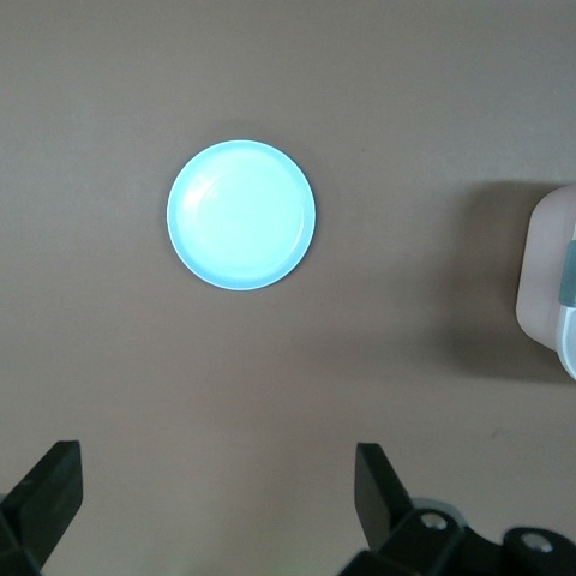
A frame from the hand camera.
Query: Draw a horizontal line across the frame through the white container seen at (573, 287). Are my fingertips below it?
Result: yes
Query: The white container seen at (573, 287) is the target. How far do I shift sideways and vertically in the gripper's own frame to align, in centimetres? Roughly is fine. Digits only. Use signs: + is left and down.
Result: (-33, -4)
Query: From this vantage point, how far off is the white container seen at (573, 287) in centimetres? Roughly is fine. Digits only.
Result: 45
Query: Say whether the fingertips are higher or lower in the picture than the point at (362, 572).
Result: higher
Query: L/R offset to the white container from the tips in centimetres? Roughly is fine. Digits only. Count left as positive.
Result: -33
